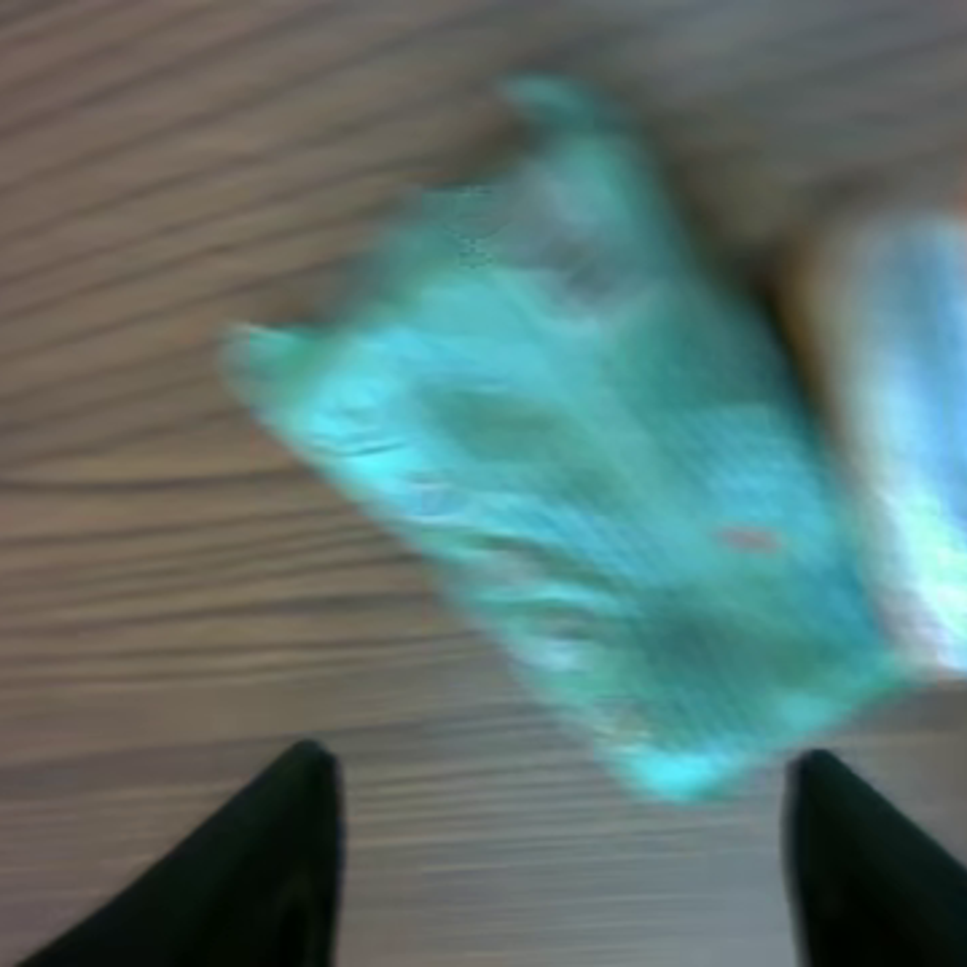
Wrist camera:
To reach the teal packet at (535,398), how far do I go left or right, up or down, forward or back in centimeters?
0.9 left, 2.3 up, 6.7 forward
